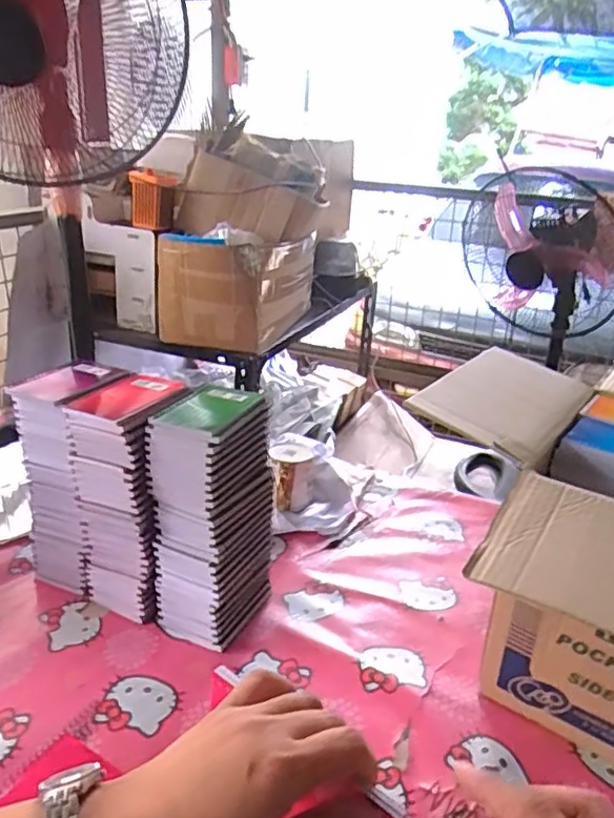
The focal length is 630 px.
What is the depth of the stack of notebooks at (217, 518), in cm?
78.2
